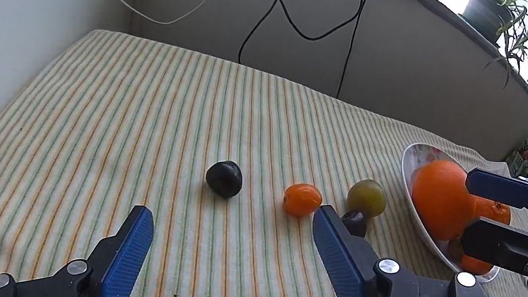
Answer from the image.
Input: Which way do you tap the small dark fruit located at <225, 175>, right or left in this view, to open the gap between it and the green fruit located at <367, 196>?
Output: left
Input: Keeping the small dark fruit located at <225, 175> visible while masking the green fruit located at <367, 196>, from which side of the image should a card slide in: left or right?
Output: right
